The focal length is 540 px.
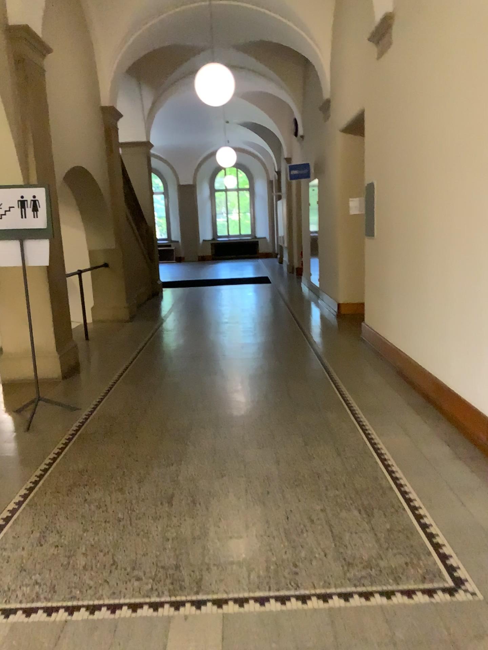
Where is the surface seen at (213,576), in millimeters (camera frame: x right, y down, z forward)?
(-123, 1083, 2262)

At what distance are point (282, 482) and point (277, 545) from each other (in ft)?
2.05

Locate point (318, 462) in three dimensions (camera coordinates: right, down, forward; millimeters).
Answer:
(457, 883, 3305)

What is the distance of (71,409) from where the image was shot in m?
4.41

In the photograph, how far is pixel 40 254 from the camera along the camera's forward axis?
4.26m

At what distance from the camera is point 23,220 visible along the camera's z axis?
13.4ft

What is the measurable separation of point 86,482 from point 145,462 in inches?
15.4

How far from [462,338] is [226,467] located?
5.85ft

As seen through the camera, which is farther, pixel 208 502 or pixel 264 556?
pixel 208 502

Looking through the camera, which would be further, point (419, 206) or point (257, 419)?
point (419, 206)

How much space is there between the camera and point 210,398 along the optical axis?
4555 mm

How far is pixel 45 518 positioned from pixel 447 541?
1967mm

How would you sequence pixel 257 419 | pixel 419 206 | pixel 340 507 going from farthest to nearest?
pixel 419 206 → pixel 257 419 → pixel 340 507

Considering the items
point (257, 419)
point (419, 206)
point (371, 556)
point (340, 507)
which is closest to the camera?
point (371, 556)

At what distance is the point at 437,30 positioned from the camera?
385 centimetres

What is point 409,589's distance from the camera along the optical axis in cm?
213

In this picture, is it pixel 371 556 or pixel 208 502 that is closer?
pixel 371 556

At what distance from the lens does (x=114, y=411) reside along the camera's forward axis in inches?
170

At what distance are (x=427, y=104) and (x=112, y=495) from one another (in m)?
3.53

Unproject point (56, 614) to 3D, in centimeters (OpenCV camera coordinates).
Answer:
(-71, 112, 205)

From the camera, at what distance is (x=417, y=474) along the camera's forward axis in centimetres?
307

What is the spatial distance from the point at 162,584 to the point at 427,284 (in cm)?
301

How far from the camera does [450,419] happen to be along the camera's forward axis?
381 centimetres
